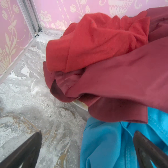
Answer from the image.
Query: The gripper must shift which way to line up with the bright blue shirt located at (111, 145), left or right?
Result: right
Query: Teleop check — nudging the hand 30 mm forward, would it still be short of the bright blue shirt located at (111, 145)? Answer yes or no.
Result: No
